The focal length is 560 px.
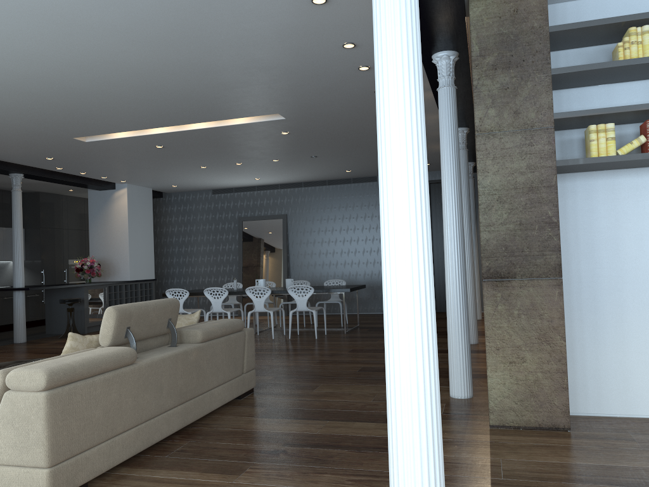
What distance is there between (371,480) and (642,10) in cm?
365

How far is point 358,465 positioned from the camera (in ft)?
10.5

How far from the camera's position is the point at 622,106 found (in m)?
3.62

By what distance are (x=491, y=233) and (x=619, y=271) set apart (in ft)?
3.26

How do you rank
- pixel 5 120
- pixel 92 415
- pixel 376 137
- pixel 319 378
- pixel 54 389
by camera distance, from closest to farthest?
1. pixel 54 389
2. pixel 92 415
3. pixel 319 378
4. pixel 5 120
5. pixel 376 137

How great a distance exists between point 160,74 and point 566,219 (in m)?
3.79

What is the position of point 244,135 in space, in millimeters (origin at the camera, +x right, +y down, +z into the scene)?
(-1122, -1524, 7925)

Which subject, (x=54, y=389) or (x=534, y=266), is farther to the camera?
(x=534, y=266)

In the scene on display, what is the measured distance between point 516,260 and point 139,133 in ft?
18.8

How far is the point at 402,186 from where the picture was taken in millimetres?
1853

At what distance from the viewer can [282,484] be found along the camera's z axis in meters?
2.99

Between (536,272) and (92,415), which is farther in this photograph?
(536,272)

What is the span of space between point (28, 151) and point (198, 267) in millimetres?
5563

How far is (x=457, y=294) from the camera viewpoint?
15.3 ft

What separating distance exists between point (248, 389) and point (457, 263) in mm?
2143

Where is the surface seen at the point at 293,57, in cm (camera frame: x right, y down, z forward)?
(-27, -165, 500)

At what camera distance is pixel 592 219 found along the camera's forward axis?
4028 millimetres

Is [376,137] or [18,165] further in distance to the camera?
[18,165]

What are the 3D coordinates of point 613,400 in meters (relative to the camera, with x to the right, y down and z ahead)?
(2.04, 1.11, 3.96)

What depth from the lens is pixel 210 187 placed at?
13.0 metres

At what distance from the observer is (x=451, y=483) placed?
291 cm

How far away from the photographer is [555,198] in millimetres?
3722

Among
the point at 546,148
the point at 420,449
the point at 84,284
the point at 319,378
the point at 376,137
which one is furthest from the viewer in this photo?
the point at 84,284
